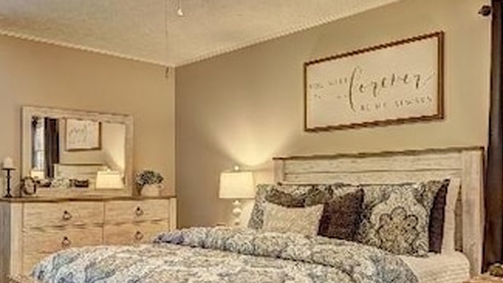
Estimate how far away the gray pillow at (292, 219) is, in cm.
335.7
